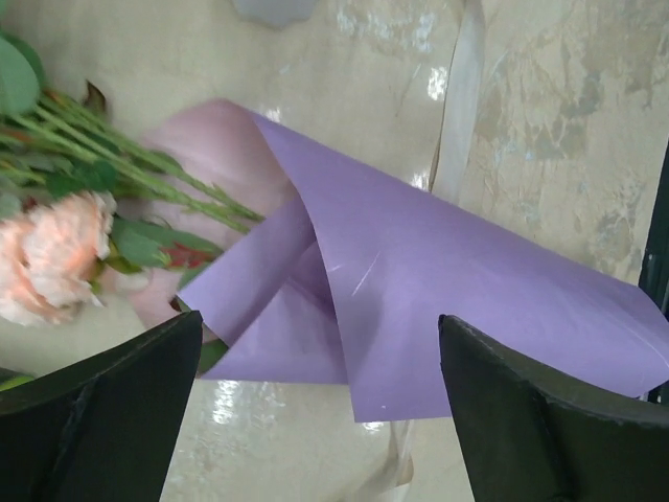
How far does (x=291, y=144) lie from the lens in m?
0.210

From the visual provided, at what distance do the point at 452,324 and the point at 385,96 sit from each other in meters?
0.223

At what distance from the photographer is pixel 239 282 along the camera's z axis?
0.240 metres

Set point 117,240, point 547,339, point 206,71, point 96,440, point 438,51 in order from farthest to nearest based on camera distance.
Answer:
1. point 438,51
2. point 206,71
3. point 117,240
4. point 547,339
5. point 96,440

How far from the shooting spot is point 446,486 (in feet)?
1.107

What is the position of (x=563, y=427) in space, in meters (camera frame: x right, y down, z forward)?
(0.037, 0.029, 0.067)

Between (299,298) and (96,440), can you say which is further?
(299,298)

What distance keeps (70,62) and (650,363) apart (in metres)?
0.424

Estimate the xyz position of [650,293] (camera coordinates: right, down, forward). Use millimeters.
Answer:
(270, 34, 351)

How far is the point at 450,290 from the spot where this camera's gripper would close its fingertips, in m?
0.084

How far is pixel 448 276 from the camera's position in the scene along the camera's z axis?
0.669 feet

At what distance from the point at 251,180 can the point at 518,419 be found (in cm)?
25.2

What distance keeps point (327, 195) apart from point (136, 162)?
0.150 metres

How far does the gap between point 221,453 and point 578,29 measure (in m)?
0.436

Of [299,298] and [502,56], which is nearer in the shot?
[299,298]

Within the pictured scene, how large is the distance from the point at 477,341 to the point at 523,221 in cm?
24.7

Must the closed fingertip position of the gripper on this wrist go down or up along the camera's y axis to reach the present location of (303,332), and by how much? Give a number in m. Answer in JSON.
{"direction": "down", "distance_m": 0.022}

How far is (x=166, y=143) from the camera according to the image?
28.7cm

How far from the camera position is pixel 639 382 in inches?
9.84

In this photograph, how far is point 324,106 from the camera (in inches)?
11.82

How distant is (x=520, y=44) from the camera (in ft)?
1.039

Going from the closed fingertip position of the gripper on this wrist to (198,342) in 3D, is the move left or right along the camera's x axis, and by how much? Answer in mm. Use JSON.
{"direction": "left", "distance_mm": 42}

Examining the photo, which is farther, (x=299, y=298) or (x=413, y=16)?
(x=413, y=16)

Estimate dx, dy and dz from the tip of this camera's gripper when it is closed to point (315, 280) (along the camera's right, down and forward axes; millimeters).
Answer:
(-8, -8, 100)

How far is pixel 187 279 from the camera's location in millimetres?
254

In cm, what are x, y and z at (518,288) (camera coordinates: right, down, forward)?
(9.6, 1.8, 21.9)

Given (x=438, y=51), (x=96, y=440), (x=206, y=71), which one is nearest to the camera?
(x=96, y=440)
